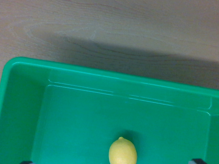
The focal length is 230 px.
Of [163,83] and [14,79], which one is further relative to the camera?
[14,79]

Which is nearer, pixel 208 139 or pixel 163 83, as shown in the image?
pixel 163 83

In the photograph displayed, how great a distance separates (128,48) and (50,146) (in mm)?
257

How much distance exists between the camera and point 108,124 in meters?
0.480

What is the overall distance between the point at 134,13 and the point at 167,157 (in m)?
0.307

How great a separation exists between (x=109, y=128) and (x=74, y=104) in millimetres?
87

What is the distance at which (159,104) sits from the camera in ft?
1.577

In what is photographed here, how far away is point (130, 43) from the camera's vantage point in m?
0.494

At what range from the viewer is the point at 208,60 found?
1.600 feet

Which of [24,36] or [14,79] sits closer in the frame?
[14,79]

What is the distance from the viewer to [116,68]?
1.612 ft

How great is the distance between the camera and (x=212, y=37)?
0.491m

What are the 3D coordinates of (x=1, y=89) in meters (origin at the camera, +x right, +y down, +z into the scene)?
(-0.165, 0.011, 0.364)

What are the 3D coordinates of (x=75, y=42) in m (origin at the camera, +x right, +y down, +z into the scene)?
(-0.071, -0.084, 0.498)

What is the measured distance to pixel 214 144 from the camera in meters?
0.450

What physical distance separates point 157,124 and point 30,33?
33.0 cm

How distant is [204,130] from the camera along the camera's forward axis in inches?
18.71
